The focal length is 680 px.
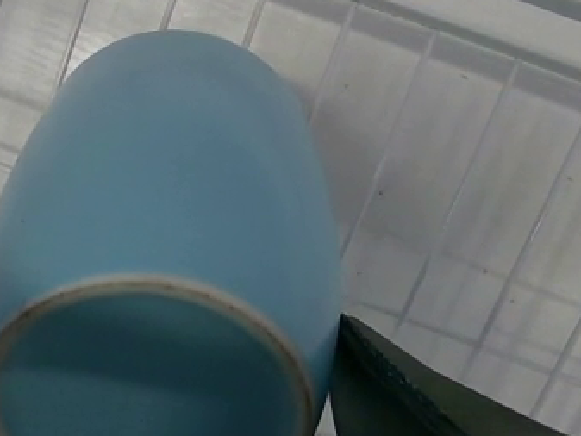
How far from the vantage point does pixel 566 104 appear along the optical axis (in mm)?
261

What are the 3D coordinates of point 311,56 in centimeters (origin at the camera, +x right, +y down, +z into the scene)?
(0.7, -6.0, 25.6)

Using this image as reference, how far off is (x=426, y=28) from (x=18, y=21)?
0.501 ft

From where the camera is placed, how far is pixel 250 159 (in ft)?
0.43

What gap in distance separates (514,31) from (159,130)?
0.17 meters

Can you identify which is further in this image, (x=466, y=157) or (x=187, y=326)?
(x=466, y=157)

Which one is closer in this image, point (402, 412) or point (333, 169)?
point (402, 412)

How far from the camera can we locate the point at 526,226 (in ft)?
0.88

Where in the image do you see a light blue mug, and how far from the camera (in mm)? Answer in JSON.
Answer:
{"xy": [159, 262], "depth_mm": 104}

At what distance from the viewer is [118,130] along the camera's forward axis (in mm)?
128

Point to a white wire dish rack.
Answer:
[416, 16]

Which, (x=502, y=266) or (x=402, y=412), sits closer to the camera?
(x=402, y=412)

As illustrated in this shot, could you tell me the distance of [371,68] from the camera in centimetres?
25.7

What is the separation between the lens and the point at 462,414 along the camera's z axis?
9.4 centimetres

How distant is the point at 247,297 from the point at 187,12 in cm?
17.2

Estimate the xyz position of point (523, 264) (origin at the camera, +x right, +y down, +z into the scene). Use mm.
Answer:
(87, 18, 269)

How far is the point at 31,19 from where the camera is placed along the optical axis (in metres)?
0.25

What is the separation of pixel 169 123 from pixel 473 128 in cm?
15.9

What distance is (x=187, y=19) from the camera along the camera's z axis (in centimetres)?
25.2
